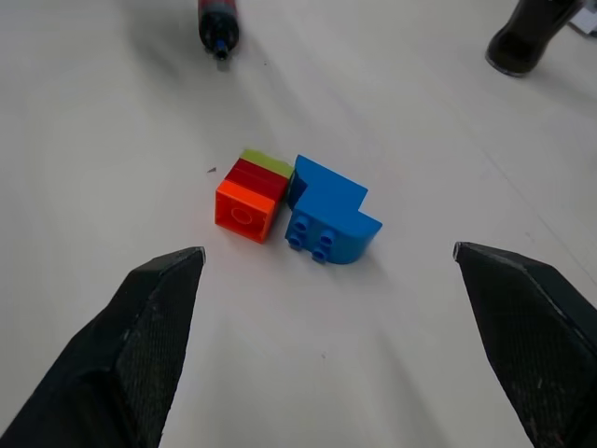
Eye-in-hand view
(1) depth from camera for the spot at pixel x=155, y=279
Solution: 7.4 cm
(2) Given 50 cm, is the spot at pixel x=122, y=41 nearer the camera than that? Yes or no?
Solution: yes
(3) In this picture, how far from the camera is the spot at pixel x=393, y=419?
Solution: 17.1 cm
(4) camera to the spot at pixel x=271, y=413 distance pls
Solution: 16.2 cm
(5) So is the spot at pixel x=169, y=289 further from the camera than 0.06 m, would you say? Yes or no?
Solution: yes
